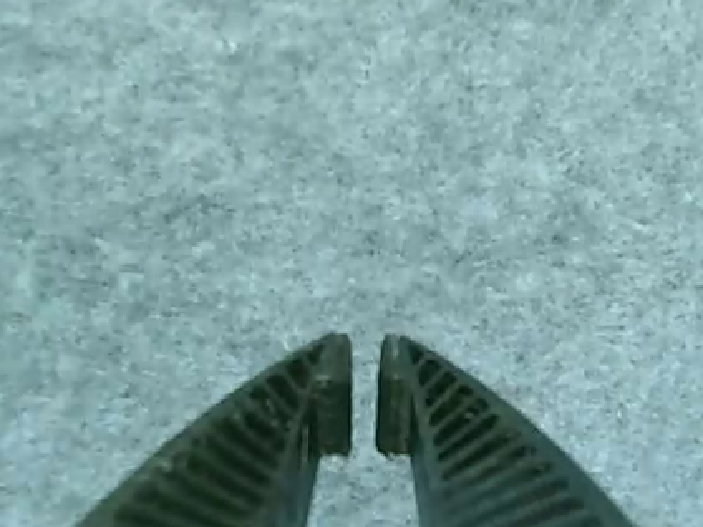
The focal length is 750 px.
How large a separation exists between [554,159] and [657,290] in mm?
38

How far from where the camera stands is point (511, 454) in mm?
99

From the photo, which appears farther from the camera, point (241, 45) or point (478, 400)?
point (241, 45)

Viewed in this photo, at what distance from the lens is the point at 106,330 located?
0.510 ft

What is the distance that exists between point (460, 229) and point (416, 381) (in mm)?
53

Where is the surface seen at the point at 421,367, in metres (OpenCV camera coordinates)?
(0.011, 0.017, 0.120)

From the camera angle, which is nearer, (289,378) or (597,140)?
(289,378)

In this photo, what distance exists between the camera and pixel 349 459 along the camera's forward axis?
0.525 ft

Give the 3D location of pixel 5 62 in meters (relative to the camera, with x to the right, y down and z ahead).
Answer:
(-0.069, -0.040, 0.153)

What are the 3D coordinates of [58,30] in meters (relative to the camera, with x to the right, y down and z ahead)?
(-0.059, -0.047, 0.154)

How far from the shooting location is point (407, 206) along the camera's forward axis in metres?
0.160

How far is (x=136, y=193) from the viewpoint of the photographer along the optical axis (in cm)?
15.5

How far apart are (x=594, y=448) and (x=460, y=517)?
0.283 feet

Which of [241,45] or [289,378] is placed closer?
[289,378]

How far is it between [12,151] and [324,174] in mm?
62

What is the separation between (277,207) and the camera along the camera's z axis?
0.158 meters

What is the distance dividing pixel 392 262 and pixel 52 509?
83 mm

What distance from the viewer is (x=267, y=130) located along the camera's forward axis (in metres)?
0.157

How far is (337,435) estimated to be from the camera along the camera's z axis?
11.9cm

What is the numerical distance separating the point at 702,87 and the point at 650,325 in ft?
0.184

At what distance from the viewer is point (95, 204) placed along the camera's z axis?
15.5 cm
